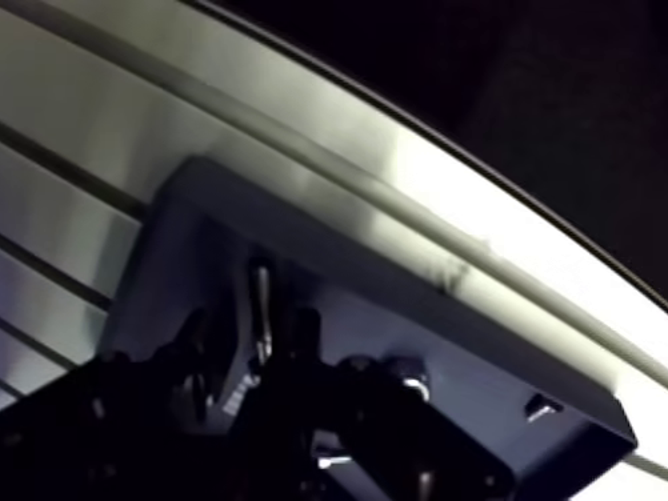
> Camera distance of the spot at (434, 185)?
6.5 in
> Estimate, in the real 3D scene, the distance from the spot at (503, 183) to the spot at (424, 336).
2.5 in
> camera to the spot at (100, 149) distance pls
6.5 in
